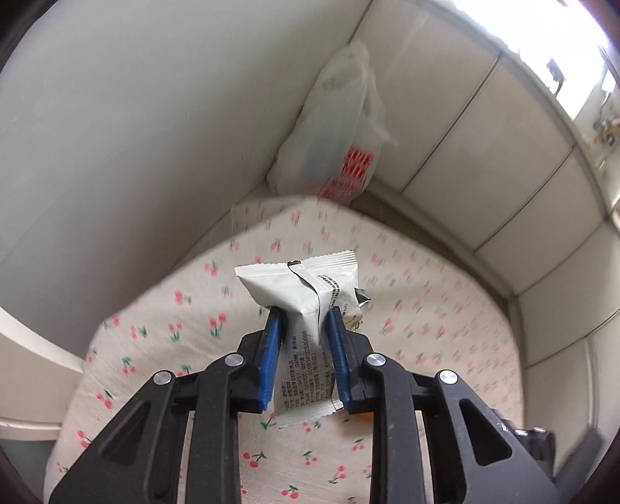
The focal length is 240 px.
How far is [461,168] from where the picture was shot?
614 mm

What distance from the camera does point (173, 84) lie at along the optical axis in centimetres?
18.1

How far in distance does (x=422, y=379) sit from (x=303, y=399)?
6.2 centimetres

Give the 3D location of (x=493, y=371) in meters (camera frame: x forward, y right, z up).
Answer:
(0.243, 0.282, -0.173)

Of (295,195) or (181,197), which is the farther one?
(295,195)

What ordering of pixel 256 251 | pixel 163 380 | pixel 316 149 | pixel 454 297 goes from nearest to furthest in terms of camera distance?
pixel 163 380 → pixel 256 251 → pixel 454 297 → pixel 316 149

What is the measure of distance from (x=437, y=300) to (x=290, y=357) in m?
0.249

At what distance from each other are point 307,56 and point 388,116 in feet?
1.105

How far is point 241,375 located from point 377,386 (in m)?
0.045

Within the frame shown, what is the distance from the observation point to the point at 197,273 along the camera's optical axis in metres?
0.198

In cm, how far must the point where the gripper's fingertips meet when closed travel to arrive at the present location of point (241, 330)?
6.6

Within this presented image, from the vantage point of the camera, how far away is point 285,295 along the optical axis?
0.109 metres

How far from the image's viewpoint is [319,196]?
635 mm

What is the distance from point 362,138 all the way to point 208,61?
418 mm

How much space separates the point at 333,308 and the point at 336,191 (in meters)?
0.561

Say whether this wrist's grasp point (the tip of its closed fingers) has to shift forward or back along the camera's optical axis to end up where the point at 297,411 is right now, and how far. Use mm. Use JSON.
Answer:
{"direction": "back", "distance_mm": 25}

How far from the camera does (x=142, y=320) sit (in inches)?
5.77

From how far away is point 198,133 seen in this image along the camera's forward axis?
283mm

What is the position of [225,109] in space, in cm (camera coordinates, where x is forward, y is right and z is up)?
(30.2, -12.3, 22.6)

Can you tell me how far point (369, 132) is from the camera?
1.675 ft

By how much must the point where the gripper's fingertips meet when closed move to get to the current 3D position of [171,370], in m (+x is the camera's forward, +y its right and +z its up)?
(0.006, -0.096, -0.047)

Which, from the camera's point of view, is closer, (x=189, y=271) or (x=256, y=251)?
(x=189, y=271)

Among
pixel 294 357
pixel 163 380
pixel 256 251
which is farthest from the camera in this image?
pixel 256 251

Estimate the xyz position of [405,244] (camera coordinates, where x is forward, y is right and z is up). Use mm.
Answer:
(318, 142, 17)

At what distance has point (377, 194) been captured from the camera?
0.829m

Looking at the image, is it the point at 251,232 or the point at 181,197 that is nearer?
the point at 251,232

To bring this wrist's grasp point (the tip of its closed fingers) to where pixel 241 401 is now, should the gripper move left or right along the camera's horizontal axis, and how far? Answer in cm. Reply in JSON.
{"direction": "left", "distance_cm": 1.9}
